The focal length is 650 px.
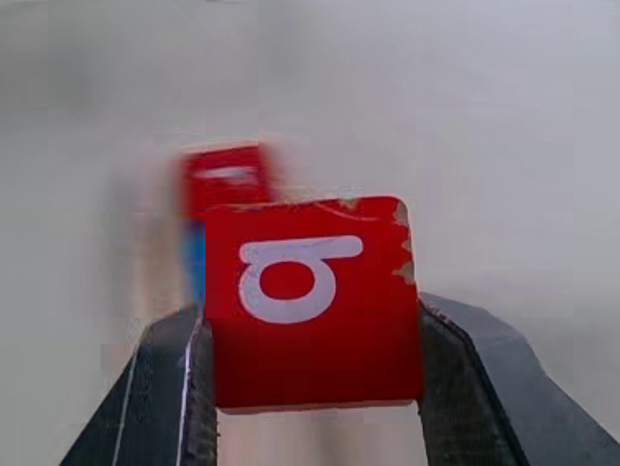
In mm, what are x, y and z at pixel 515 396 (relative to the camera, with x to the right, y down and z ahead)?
(21, 17, 67)

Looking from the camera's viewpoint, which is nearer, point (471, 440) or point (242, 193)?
point (471, 440)

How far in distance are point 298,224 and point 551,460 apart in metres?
0.05

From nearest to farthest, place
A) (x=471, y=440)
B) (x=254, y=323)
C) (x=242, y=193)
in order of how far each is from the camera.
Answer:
(x=471, y=440) < (x=254, y=323) < (x=242, y=193)

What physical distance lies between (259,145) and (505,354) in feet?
0.55

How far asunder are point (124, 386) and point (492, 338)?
4.2cm

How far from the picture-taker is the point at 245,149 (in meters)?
0.22

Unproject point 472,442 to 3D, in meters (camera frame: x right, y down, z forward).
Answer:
(0.017, 0.022, 0.069)

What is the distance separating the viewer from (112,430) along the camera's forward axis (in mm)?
63

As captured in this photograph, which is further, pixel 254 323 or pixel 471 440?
pixel 254 323

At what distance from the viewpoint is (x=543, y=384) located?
0.227ft

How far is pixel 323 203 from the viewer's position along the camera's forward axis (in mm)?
104

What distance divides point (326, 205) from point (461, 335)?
34 mm

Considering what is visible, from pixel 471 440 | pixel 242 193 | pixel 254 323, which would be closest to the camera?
pixel 471 440

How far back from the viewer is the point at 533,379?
0.07 metres

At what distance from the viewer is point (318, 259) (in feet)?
0.33

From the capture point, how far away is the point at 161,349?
0.08m

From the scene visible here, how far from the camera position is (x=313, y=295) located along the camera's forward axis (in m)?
0.10

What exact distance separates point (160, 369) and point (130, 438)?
1.1 centimetres

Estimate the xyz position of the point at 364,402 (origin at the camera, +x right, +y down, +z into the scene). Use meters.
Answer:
(0.008, 0.024, 0.091)

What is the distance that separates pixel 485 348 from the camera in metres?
0.07

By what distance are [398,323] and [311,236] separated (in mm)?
19
